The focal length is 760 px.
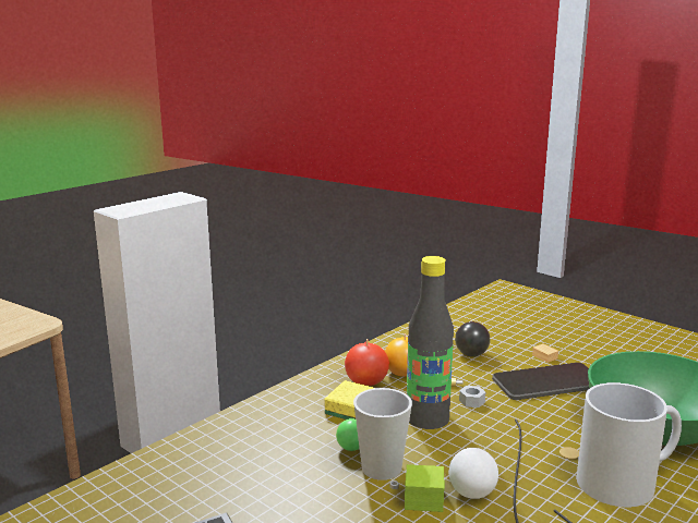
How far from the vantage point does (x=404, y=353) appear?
1130 mm

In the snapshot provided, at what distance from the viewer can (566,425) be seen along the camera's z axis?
3.358ft

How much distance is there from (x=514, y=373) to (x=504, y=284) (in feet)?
1.336

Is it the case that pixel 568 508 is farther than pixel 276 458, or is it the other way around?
pixel 276 458

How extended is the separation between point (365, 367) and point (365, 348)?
31 mm

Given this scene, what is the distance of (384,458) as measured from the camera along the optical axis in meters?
0.894

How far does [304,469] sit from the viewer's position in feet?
3.055

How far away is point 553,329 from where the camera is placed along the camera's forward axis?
1.324 metres

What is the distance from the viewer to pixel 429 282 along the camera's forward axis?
96.5cm

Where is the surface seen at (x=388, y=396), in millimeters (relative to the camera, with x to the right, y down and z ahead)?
(49, 166, 932)

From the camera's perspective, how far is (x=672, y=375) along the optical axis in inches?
42.24

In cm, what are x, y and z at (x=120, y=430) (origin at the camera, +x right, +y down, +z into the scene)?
(-66.3, 49.3, 220.7)

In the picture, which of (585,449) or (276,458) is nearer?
(585,449)

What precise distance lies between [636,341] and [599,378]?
25.8 centimetres

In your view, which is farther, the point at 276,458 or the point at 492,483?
the point at 276,458

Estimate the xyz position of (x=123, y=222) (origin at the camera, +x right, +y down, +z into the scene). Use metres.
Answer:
(-0.575, -0.099, 1.939)

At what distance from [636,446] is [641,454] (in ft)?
0.046

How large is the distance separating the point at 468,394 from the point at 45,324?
128.7 centimetres

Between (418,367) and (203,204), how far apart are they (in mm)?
1261

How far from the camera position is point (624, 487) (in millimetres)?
849

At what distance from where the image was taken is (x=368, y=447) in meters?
0.895
